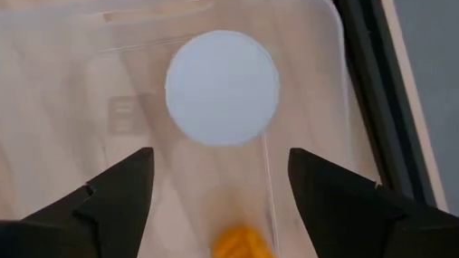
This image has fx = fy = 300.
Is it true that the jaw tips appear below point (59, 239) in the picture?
no
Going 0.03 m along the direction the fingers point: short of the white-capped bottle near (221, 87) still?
no
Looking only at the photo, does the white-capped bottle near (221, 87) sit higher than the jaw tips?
yes
